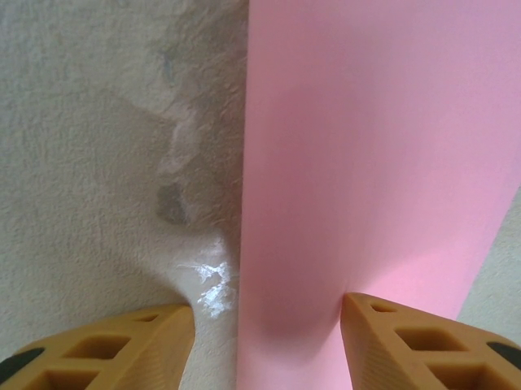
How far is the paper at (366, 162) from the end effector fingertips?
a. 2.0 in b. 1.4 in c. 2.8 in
a
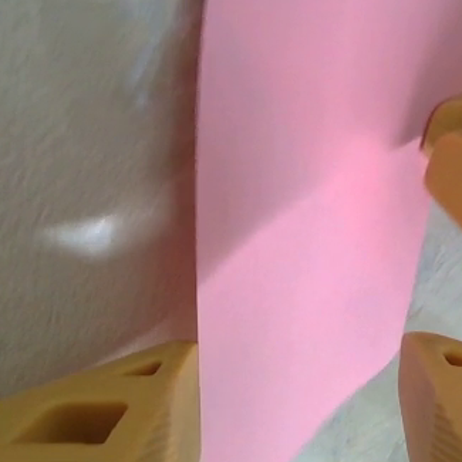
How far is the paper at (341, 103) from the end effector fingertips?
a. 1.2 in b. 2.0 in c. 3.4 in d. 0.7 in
b
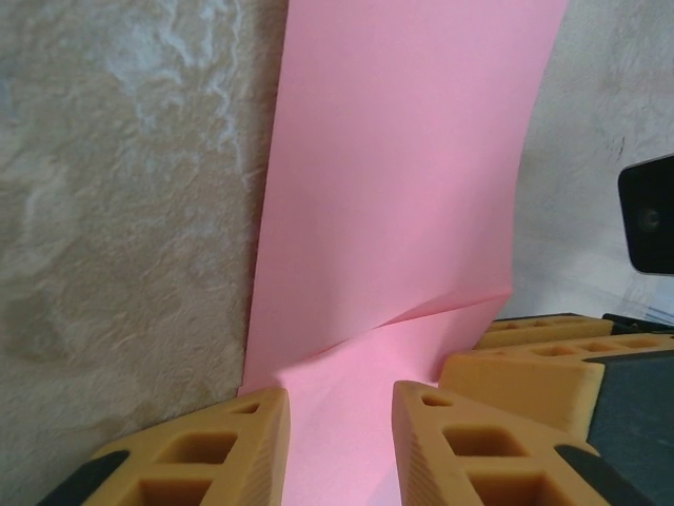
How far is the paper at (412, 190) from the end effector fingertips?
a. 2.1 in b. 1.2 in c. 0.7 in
a
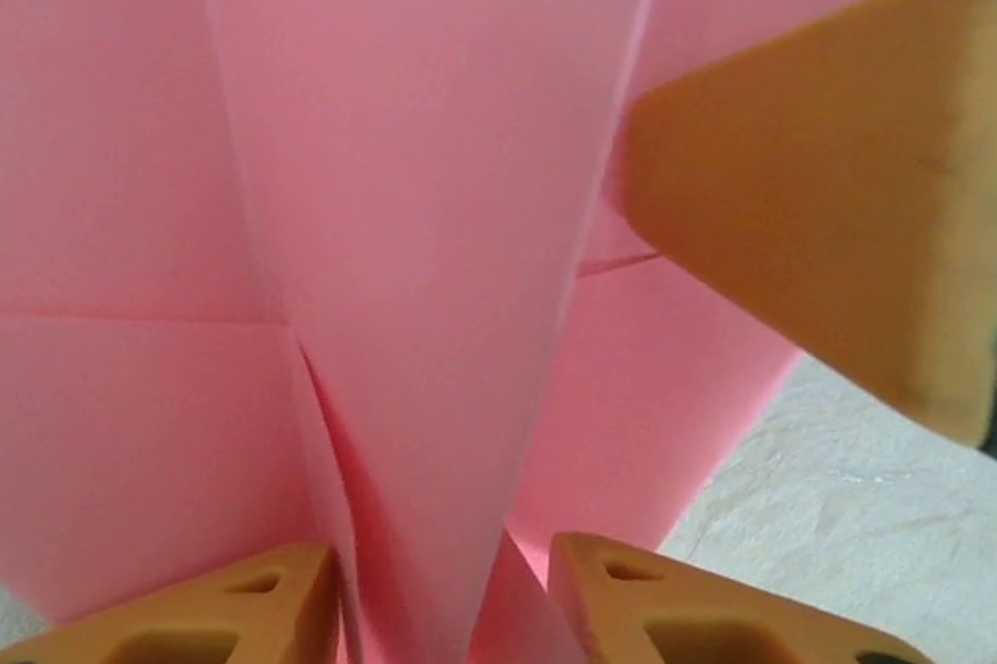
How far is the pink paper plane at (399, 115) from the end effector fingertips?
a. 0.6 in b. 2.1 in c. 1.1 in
b
